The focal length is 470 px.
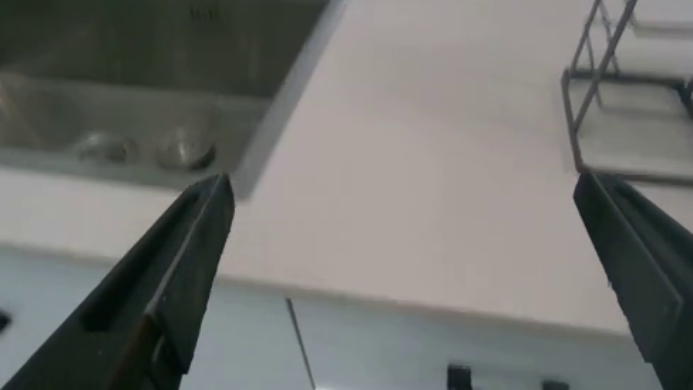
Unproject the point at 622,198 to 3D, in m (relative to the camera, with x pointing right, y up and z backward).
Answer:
(0.066, -0.001, -0.107)

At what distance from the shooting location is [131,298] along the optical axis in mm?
87

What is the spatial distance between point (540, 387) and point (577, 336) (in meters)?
0.135

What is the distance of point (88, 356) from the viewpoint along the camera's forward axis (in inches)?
2.91

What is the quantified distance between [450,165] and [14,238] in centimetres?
34.7

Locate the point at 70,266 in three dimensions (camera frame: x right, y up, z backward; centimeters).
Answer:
(-21.6, -5.6, -37.2)

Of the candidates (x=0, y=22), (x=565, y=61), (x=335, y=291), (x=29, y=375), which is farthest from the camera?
(x=0, y=22)

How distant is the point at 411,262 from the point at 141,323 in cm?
26.5

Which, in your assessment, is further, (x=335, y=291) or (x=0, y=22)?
(x=0, y=22)

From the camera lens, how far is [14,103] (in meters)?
0.805

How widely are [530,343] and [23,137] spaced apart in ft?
2.554

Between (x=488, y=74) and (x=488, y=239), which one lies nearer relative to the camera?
(x=488, y=239)

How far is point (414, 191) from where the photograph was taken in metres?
0.375

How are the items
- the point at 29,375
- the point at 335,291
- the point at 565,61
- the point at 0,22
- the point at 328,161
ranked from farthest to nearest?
the point at 0,22 > the point at 565,61 > the point at 328,161 > the point at 335,291 > the point at 29,375

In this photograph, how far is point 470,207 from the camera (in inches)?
14.30

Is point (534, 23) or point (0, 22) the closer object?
point (534, 23)

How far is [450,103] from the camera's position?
0.451 metres

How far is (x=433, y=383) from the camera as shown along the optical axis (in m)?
0.437

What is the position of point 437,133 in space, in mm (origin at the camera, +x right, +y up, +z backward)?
(83, 57, -422)

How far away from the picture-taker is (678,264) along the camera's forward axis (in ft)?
0.288

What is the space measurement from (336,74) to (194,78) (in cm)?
36.9

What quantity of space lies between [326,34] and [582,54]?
0.288 m

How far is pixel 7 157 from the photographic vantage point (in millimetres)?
423
